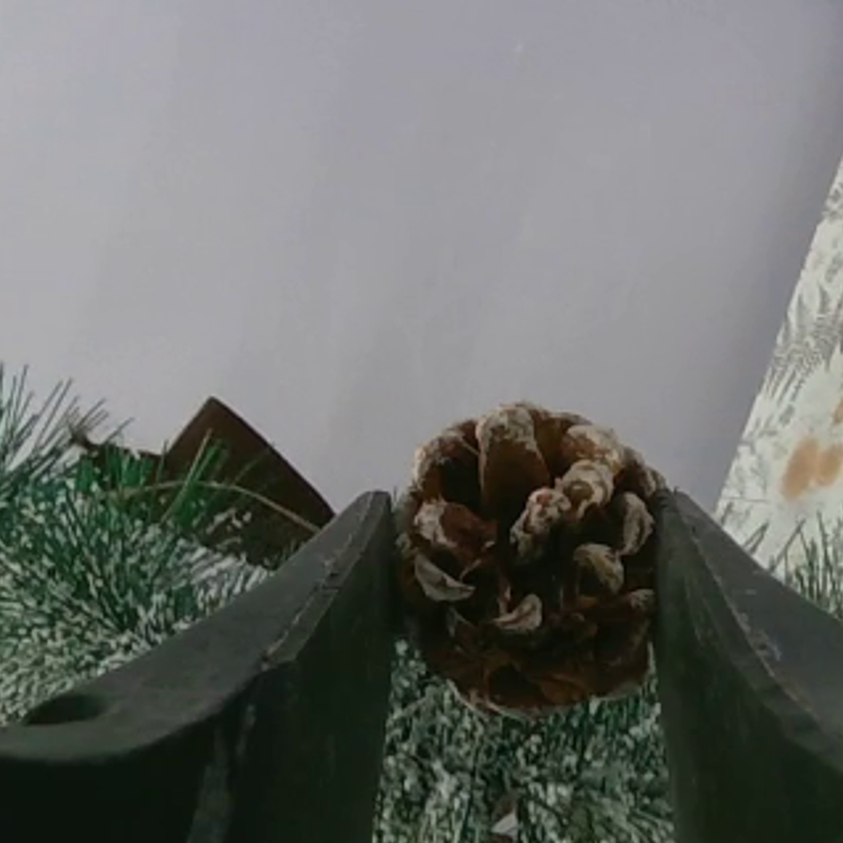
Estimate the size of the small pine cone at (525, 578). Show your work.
True span ≈ 4.0 cm
Endpoints: (517, 712), (536, 409)
Span in pixels = √((536 - 517)² + (712 - 409)²) = 304 px
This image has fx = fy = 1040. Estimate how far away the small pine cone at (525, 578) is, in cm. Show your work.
Distance = focal length × true span / span in pixels = 1040 × 4.0 / 304 = 13.7 cm
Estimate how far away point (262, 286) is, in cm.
85.4
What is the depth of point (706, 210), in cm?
91.1
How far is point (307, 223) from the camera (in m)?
0.86
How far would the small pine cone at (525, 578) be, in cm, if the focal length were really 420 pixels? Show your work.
Distance = focal length × true span / span in pixels = 420 × 4.0 / 304 = 5.5 cm
